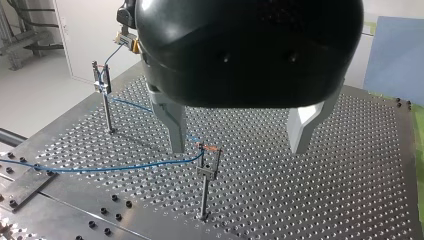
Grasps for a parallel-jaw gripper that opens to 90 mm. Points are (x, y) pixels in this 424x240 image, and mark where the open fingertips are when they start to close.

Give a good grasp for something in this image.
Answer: [[189, 160], [226, 164]]

